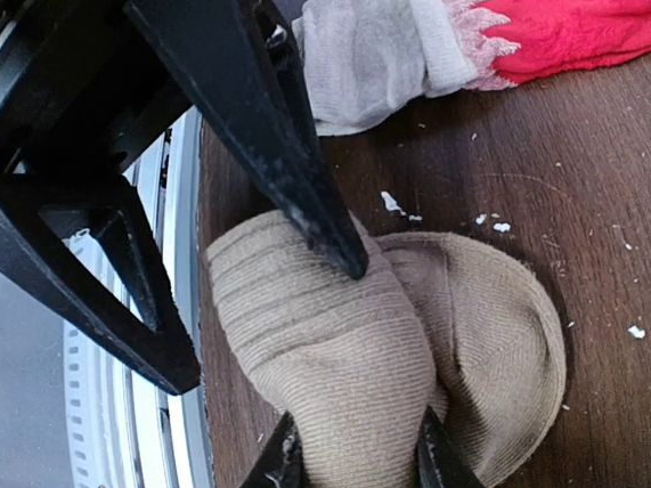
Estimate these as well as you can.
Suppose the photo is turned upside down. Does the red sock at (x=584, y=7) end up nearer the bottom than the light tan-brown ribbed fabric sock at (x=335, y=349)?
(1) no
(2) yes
2
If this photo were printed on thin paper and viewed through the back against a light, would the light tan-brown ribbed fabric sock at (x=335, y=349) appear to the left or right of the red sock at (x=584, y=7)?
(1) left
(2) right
2
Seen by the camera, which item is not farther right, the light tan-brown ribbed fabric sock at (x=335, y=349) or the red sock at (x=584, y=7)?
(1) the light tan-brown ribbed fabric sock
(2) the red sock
1
